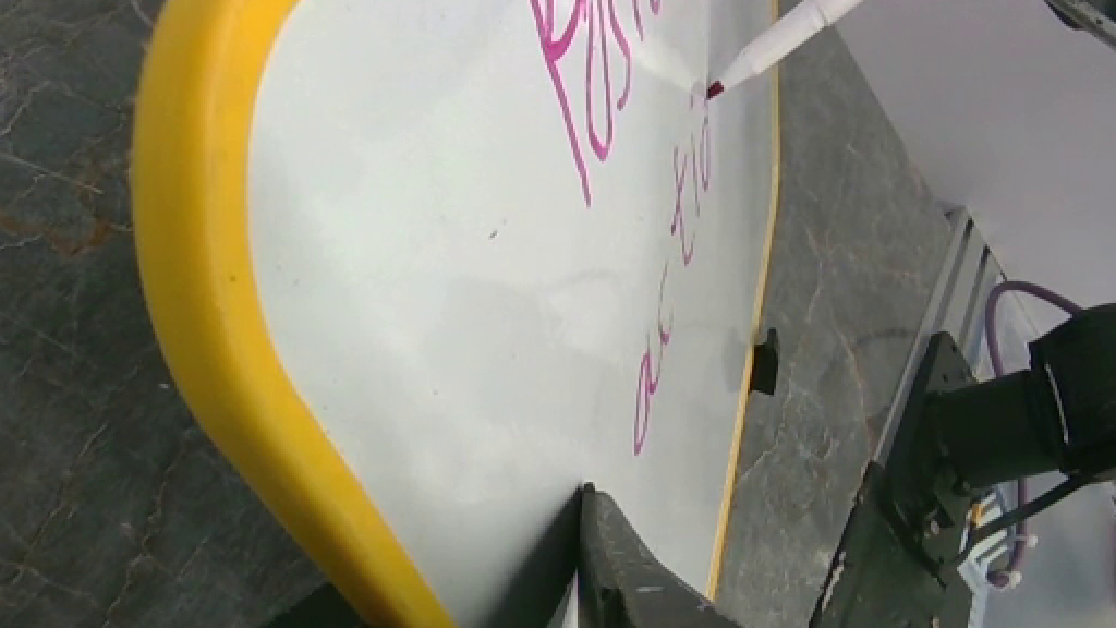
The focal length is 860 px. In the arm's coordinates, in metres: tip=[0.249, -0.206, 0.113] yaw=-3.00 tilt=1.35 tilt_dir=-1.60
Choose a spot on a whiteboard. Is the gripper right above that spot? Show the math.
Whiteboard: at (508, 223)
Spot straight below the gripper: (501, 517)
Gap right in the picture ≈ -0.033 m
Gap up in the picture ≈ 0.021 m
Picture right, in the arm's axes = (cos(yaw), sin(yaw)) = (cos(-3.00), sin(-3.00)) = (-0.990, -0.141)
Picture up, in the arm's axes = (-sin(yaw), cos(yaw)) = (0.141, -0.990)
Move = gap right · picture right + gap up · picture up = -0.033 · (-0.990, -0.141) + 0.021 · (0.141, -0.990) = (0.036, -0.016) m
Target = tip + move = (0.249, -0.206) + (0.036, -0.016) = (0.285, -0.222) m
Distance to move = √(0.036² + (-0.016)²) = 0.039 m
Lined up (within 0.02 m)? 0.039 ≥ 0.02, so no
